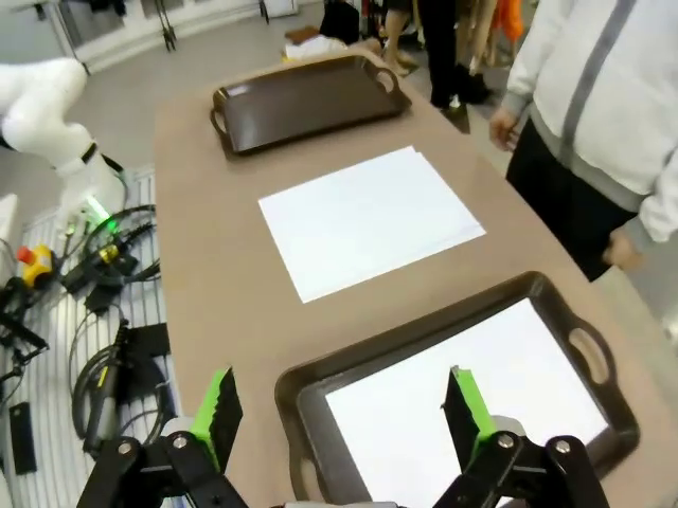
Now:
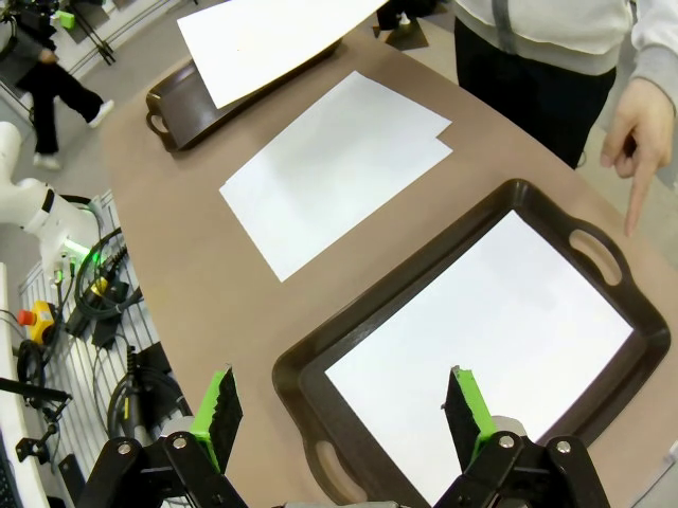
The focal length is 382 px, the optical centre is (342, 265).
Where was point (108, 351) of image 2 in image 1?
[98, 318]
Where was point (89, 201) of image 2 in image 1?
[121, 170]
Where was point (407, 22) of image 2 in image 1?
[456, 105]
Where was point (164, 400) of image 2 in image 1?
[143, 382]
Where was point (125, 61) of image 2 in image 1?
[184, 54]
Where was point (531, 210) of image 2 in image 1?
[543, 302]
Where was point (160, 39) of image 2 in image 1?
[224, 46]
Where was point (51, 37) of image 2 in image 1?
[125, 2]
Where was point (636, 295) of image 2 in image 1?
[616, 396]
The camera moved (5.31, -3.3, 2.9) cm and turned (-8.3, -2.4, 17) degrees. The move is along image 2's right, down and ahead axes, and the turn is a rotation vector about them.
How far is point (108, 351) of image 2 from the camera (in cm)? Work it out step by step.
In image 1: (98, 318)
Lens distortion: too large to triangulate
Estimated depth: about 68.4 cm
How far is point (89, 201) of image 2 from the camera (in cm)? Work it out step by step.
In image 1: (121, 170)
Lens distortion: too large to triangulate
Estimated depth: about 86.6 cm
